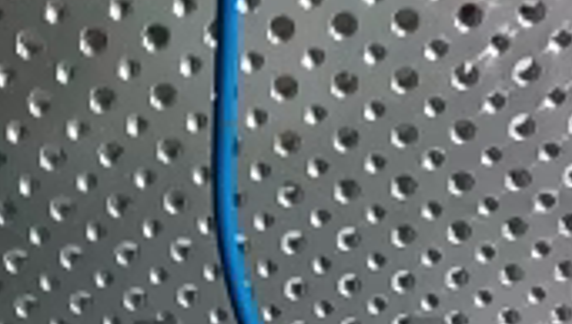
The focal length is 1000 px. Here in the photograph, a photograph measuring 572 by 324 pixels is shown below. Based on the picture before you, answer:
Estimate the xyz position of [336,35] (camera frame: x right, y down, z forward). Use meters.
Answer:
(0.016, -0.041, 0.329)

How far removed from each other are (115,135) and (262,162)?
5.1 centimetres

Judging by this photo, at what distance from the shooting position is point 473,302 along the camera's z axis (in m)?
0.38

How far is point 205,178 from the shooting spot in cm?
35.3

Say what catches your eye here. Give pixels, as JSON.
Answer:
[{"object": "blue cable", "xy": [225, 51]}]

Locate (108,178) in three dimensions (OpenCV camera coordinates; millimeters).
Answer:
(-61, 6, 349)

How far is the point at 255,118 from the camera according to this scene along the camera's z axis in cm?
34.5

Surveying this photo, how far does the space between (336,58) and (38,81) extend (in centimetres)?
9.8

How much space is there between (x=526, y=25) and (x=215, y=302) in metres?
0.15

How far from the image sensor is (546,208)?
0.36 metres

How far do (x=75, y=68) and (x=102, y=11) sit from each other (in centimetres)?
2.3

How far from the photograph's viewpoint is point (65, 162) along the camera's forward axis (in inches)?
13.59

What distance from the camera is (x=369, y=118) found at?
34.3cm

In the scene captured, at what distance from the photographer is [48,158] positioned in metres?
0.35

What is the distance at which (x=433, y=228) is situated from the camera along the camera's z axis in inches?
14.33
